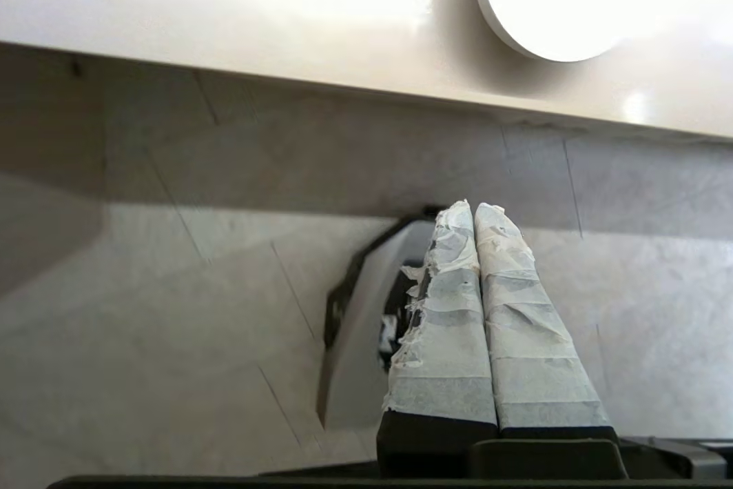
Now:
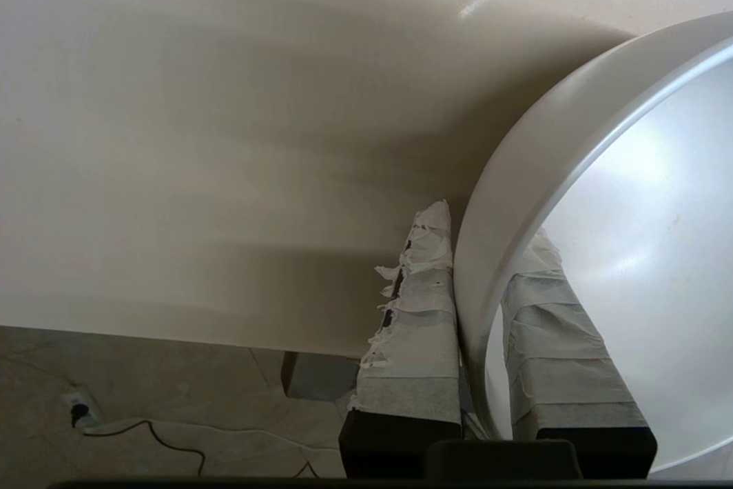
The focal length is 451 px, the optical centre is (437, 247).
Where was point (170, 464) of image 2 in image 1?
out of view
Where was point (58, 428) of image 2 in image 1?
out of view
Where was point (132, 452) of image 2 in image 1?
out of view
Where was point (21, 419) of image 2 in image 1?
out of view
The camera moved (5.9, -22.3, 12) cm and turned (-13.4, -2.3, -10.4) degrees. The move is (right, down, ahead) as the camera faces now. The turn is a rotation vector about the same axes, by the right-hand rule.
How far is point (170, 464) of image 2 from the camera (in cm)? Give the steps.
Same point in image 1: out of view, so can't triangulate
Estimated depth ≈ 155.1 cm
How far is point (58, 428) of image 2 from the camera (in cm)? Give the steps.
Same point in image 1: out of view, so can't triangulate
Estimated depth ≈ 139.5 cm
